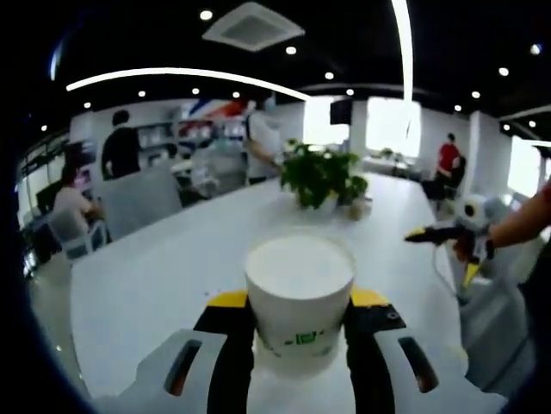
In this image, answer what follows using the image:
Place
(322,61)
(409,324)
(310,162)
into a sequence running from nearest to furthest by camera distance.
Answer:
(409,324), (310,162), (322,61)

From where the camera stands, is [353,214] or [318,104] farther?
[318,104]

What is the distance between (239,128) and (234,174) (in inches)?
145.28

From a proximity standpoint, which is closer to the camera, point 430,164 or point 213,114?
point 430,164

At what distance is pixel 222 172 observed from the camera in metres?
2.420

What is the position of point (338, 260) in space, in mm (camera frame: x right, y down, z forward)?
(21, 23, 83)

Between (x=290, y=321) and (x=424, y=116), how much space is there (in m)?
5.646

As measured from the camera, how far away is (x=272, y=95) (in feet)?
4.316

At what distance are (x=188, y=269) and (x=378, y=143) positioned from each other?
17.778ft

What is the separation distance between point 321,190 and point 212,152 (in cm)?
220.8

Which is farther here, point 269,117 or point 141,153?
point 141,153

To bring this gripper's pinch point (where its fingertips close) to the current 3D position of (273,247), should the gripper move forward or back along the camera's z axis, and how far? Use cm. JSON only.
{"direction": "back", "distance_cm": 3.1}

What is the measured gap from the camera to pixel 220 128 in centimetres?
434.1

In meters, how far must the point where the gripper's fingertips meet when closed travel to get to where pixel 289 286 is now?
0.058

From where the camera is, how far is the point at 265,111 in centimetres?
135.5

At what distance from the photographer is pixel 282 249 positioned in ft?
0.298

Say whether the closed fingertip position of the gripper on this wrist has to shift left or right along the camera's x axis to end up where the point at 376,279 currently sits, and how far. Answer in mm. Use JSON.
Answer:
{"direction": "right", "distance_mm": 229}

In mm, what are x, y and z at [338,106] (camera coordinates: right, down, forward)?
(549, -1276, 1913)

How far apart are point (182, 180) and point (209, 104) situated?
3.553 m

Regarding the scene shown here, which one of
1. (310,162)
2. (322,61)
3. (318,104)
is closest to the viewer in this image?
(310,162)

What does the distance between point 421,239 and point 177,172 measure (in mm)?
2739

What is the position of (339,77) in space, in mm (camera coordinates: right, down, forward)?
(1209, -3523, 3743)

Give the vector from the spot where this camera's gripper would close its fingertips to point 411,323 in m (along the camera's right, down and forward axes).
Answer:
(0.266, 0.197, 0.168)

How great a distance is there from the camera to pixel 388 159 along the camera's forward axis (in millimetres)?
3672

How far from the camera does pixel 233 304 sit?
8.6cm

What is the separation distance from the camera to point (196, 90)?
3.794m

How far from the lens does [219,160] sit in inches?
96.89
